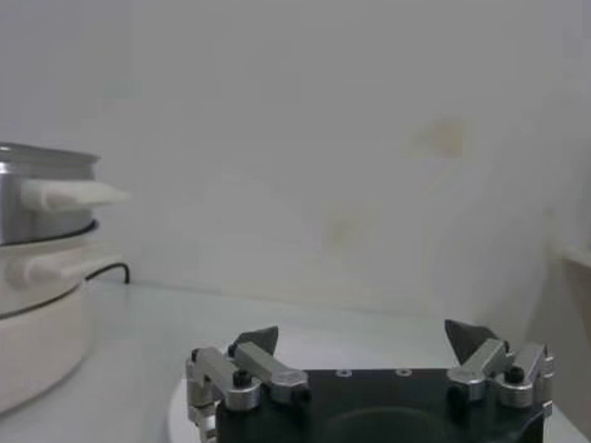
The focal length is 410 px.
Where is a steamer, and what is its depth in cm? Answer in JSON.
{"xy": [4, 269], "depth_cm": 31.3}
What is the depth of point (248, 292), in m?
0.72
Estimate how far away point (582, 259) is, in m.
0.71
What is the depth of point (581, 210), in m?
0.76
